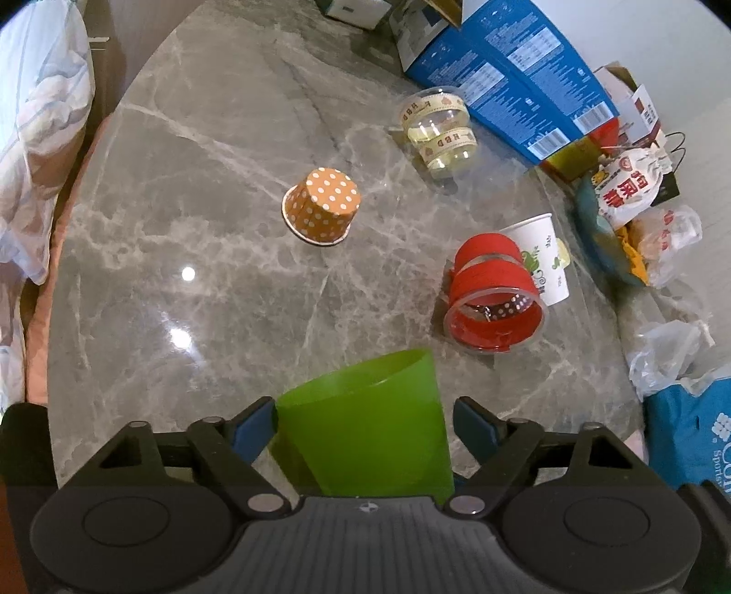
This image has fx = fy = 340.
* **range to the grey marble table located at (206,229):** 17.6 cm
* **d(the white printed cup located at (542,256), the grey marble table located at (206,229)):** 26.9 cm
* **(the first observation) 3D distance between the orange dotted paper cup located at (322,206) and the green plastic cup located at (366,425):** 13.0 cm
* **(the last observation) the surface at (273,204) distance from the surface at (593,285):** 54.0 cm
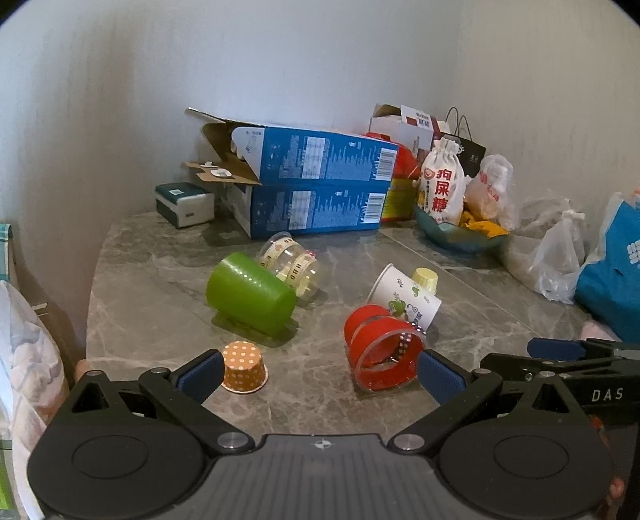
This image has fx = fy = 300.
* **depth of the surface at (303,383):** 28.0 cm
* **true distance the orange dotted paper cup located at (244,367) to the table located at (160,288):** 20.8 cm
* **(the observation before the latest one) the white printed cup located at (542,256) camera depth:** 27.4 cm
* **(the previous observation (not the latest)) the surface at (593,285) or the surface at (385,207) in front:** the surface at (385,207)
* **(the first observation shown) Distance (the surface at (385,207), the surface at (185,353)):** 18.4 cm
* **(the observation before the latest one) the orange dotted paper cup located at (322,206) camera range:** 18.9 cm
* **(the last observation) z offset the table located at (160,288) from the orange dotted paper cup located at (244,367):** 12.2 cm
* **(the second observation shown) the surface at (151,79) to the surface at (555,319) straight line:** 98.2 cm
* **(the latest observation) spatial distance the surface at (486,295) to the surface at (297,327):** 35.7 cm
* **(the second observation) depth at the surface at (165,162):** 58.9 cm
